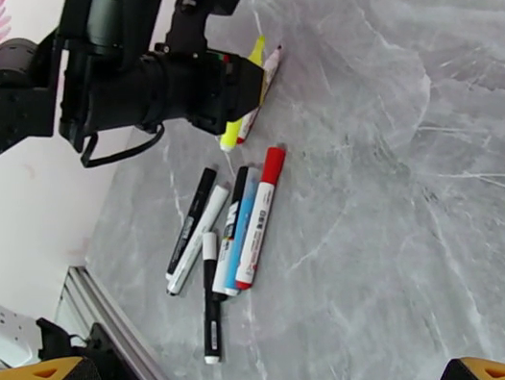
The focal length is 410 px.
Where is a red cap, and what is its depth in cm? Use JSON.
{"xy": [275, 158], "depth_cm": 41.3}
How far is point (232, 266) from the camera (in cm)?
40.3
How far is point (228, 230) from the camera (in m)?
0.423
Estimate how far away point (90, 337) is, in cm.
58.9
